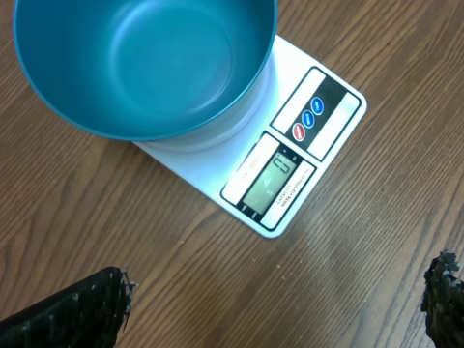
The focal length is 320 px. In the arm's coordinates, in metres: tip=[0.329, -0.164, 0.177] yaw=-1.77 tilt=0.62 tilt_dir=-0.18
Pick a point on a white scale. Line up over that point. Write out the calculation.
White scale: pixel (253, 159)
Where the gripper would land: (281, 246)
Gap right in the picture ~ -0.024 m
Gap up in the picture ~ 0.074 m
Picture right, in the arm's axes = (cos(yaw), sin(yaw)) = (cos(-1.77), sin(-1.77)) = (-0.198, -0.980)
Picture up, in the arm's axes = (-sin(yaw), cos(yaw)) = (0.980, -0.198)
Move = gap right * picture right + gap up * picture up = -0.024 * (-0.198, -0.980) + 0.074 * (0.980, -0.198) = (0.077, 0.009) m
Target = tip + move = (0.329, -0.164) + (0.077, 0.009) = (0.406, -0.155) m
Distance to move = sqrt(0.077**2 + 0.009**2) = 0.078 m
Lined up to begin with (within 0.02 m)? 0.078 >= 0.02, so no
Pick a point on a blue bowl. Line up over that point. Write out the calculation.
Blue bowl: pixel (139, 66)
Where the gripper would land: (281, 246)
Gap right in the picture ~ -0.118 m
Gap up in the picture ~ 0.146 m
Picture right, in the arm's axes = (cos(yaw), sin(yaw)) = (cos(-1.77), sin(-1.77)) = (-0.198, -0.980)
Picture up, in the arm's axes = (-sin(yaw), cos(yaw)) = (0.980, -0.198)
Move = gap right * picture right + gap up * picture up = -0.118 * (-0.198, -0.980) + 0.146 * (0.980, -0.198) = (0.166, 0.087) m
Target = tip + move = (0.329, -0.164) + (0.166, 0.087) = (0.495, -0.077) m
Distance to move = sqrt(0.166**2 + 0.087**2) = 0.187 m
Lined up to begin with (within 0.02 m)? 0.187 >= 0.02, so no
